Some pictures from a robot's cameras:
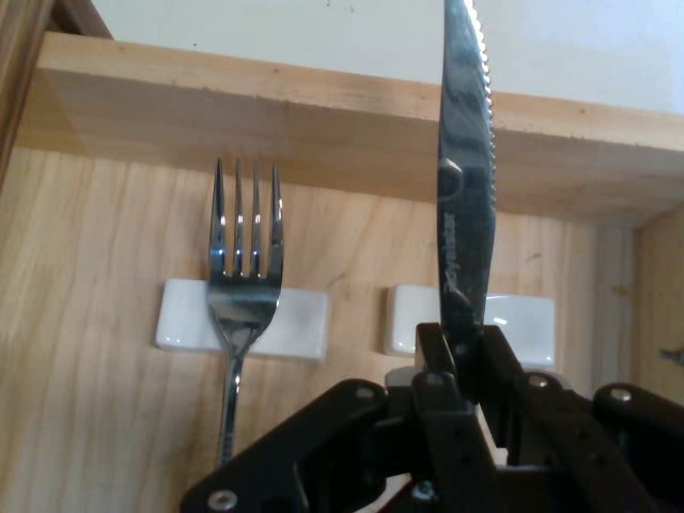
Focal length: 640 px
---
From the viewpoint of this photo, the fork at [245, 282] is 28.0 centimetres away.
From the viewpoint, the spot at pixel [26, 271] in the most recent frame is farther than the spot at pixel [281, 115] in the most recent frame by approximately 5.7 centimetres.
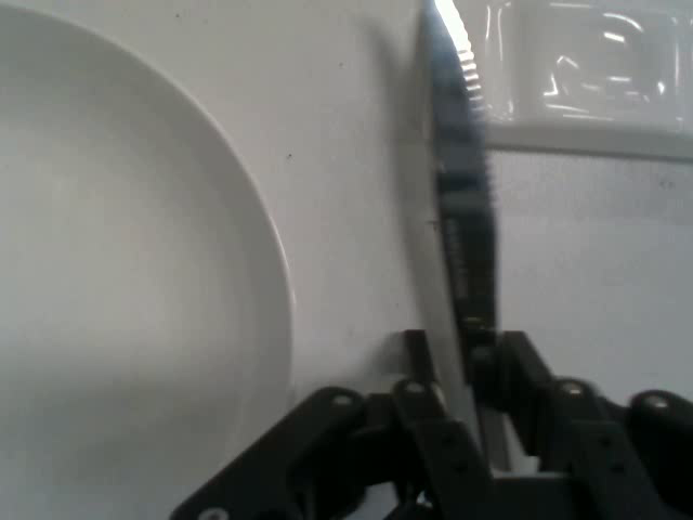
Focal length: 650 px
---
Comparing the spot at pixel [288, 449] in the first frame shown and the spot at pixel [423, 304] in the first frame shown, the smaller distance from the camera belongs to the spot at pixel [288, 449] in the first frame shown.
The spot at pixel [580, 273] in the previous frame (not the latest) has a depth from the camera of 31.3 centimetres.
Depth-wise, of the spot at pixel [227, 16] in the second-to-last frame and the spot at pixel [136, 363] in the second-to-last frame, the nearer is the spot at pixel [136, 363] in the second-to-last frame.
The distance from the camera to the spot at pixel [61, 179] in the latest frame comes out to 19.2 centimetres.
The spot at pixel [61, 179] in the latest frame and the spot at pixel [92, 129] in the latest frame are 1.7 centimetres apart.
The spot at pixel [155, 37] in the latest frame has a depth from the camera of 19.8 centimetres.
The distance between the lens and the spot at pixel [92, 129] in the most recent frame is 19.3 centimetres.
